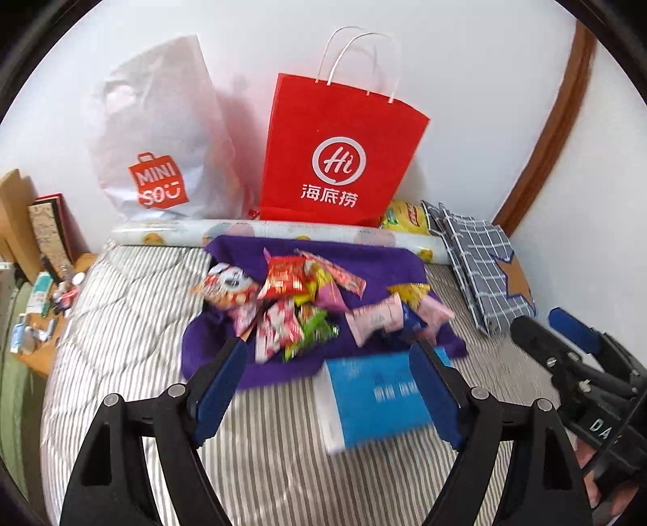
<question>I'm trying to figure out if the spot at pixel (487, 109) or the spot at pixel (401, 465) is closer to the camera. Which?
A: the spot at pixel (401, 465)
B: the spot at pixel (487, 109)</question>
<answer>A</answer>
<question>Tell me the distance between the camera and the spot at pixel (188, 328).
A: 23 cm
B: 44 cm</question>
<answer>A</answer>
<question>What distance is the spot at pixel (270, 338) from the camera at?
A: 27 cm
B: 58 cm</question>
<answer>A</answer>
